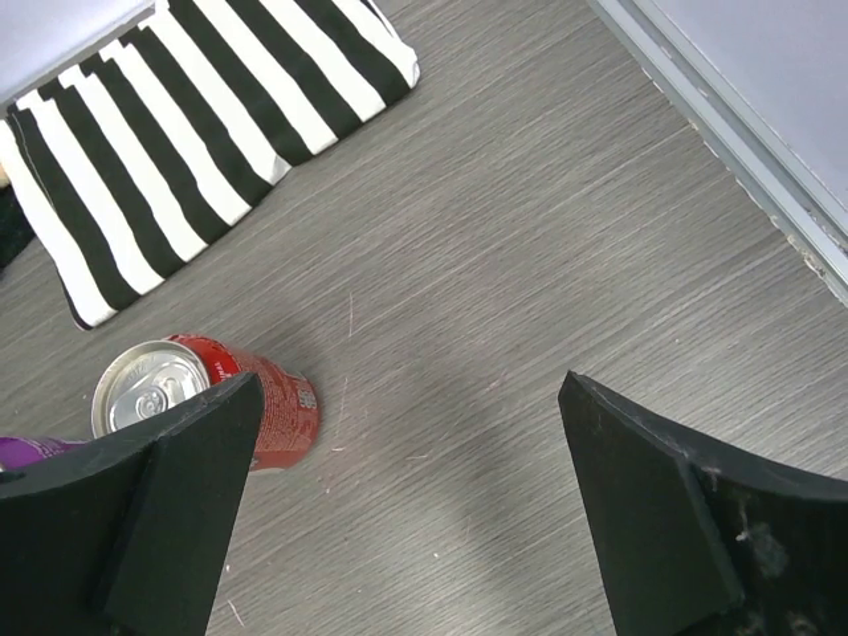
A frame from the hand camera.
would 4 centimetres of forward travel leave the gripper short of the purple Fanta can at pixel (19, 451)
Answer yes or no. no
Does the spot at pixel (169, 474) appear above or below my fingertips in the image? below
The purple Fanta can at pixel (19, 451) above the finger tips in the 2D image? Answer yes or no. no
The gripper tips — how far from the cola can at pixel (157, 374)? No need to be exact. about 12 centimetres
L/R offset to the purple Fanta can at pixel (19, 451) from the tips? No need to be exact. left 18 centimetres
